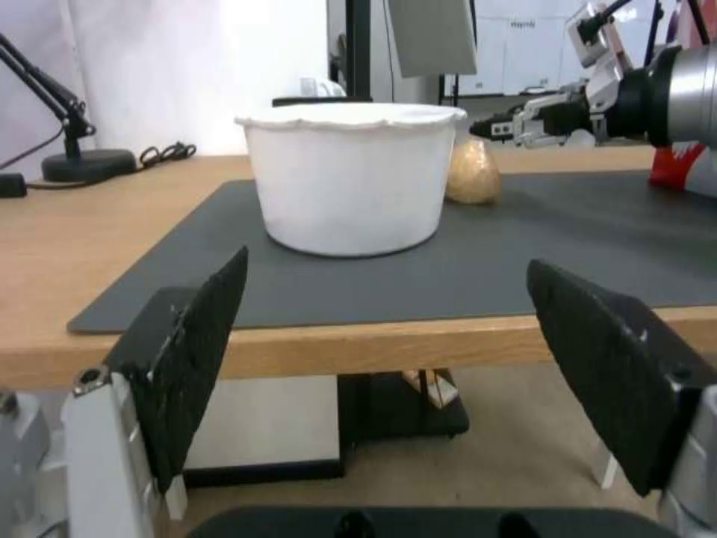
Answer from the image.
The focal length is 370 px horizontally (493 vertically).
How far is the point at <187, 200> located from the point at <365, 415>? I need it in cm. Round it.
~91cm

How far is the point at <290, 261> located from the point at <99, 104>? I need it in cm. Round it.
~75cm

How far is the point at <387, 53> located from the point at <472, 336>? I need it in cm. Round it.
~283cm

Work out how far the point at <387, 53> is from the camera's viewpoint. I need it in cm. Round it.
I'd estimate 278cm.

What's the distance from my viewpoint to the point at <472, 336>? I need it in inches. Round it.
10in, roughly.

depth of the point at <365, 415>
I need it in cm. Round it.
About 126cm.

